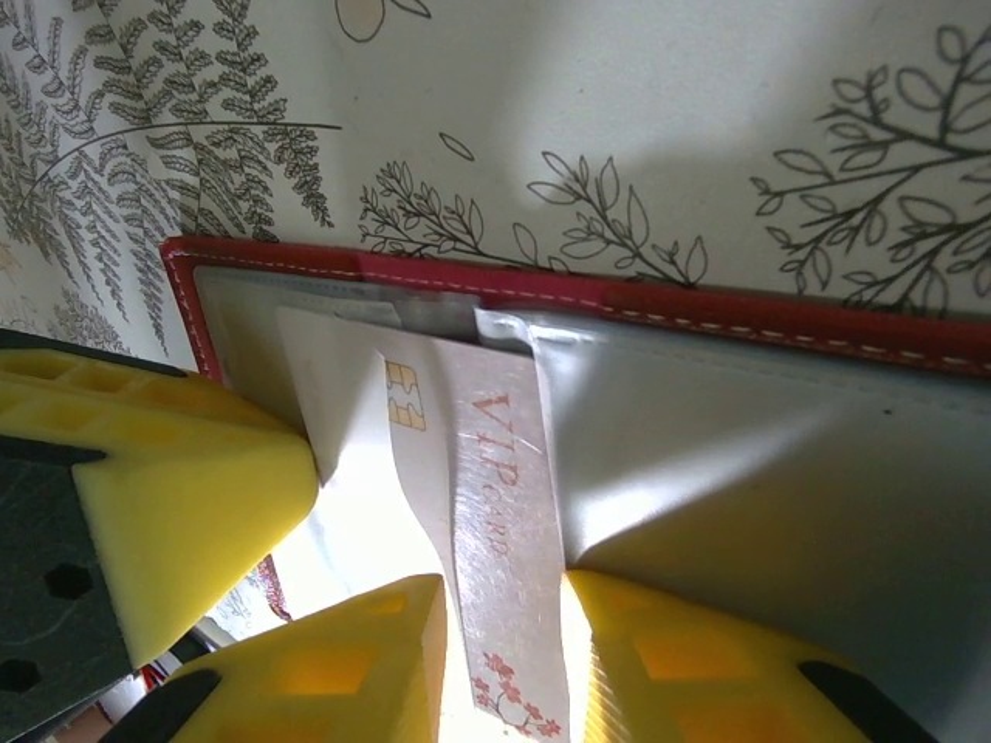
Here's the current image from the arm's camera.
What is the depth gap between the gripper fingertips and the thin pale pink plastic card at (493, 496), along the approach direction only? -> Approximately 0.012 m.
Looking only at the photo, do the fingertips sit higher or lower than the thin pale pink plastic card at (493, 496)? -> Lower.
